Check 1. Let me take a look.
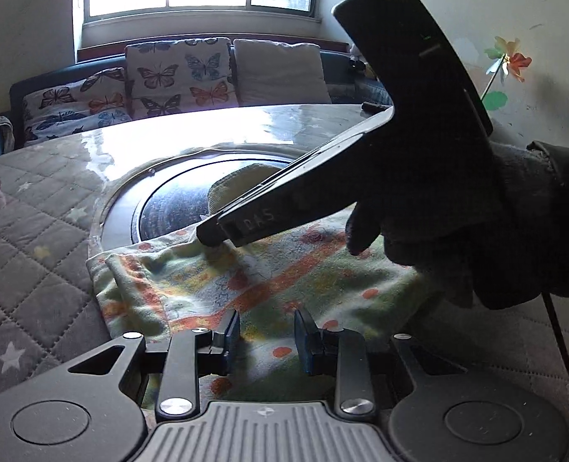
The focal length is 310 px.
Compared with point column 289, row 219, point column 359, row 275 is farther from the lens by 44 mm.
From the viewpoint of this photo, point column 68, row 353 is 144 mm away.
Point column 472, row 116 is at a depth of 96 mm.
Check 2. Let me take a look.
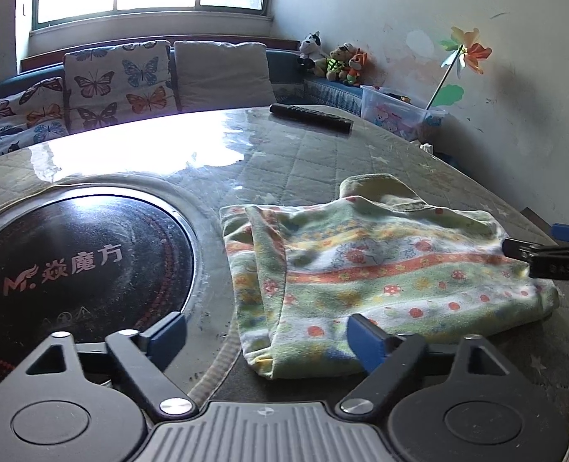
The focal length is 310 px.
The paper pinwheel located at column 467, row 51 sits 1107 mm from the camera.
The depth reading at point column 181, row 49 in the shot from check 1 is 1427 mm.
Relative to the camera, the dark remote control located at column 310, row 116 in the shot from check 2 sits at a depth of 569 mm.
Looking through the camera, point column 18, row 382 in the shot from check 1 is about 117 mm away.
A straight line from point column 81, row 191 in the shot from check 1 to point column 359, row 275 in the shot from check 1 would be 298 mm long.
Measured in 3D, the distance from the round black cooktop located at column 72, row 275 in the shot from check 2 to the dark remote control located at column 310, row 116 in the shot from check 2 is 499 mm.
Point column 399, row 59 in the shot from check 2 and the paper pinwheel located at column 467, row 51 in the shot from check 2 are 532 mm apart.
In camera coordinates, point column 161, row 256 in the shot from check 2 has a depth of 228 mm.
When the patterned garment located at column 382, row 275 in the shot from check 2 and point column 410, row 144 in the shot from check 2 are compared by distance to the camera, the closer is the patterned garment located at column 382, row 275 in the shot from check 2.
